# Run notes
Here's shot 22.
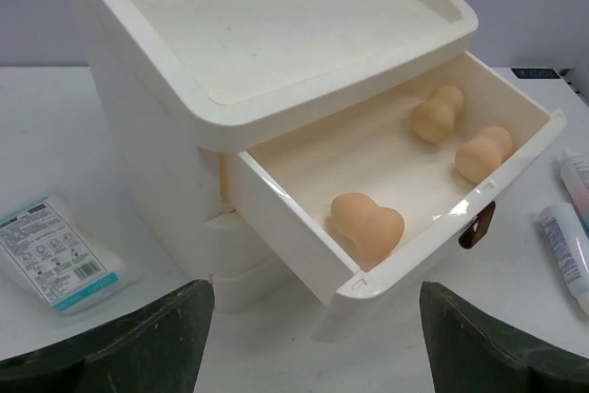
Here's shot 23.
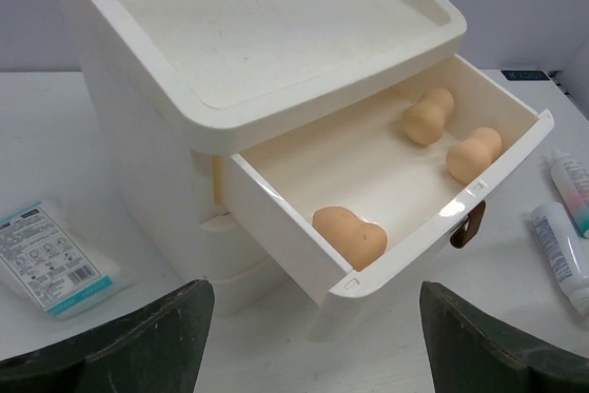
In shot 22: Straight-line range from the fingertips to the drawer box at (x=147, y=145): 9.2 in.
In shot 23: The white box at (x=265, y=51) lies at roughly 11.4 in from the camera.
